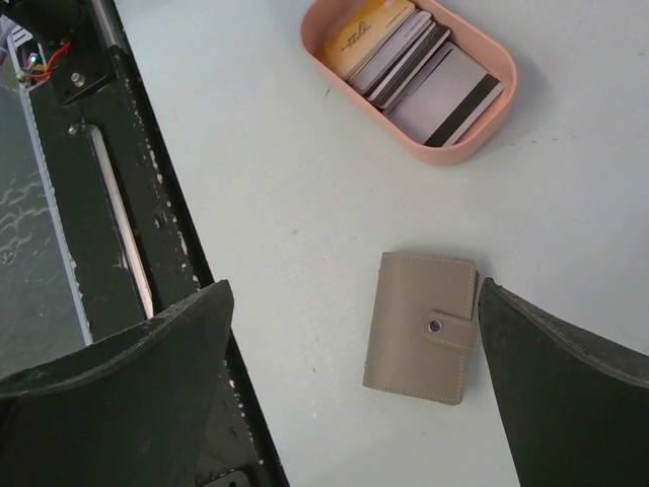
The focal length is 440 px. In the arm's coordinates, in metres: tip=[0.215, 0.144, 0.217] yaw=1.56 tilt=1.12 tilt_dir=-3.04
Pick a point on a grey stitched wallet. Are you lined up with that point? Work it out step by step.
Grey stitched wallet: pixel (422, 330)
Spot straight below the gripper: (410, 318)
Offset right in the image ≈ 0.008 m
Offset up in the image ≈ -0.008 m
Image right, in the arm's axes = (cos(yaw), sin(yaw)) = (cos(1.56), sin(1.56)) = (0.011, 1.000)
Image up, in the arm's axes = (-sin(yaw), cos(yaw)) = (-1.000, 0.011)
Move = offset right · image right + offset up · image up = 0.008 · (0.011, 1.000) + (-0.008) · (-1.000, 0.011) = (0.008, 0.008) m
Goal = tip + move = (0.215, 0.144) + (0.008, 0.008) = (0.223, 0.152) m
Distance to move = √(0.008² + 0.008²) = 0.011 m
Lined up (within 0.02 m)? 0.011 < 0.02, so yes
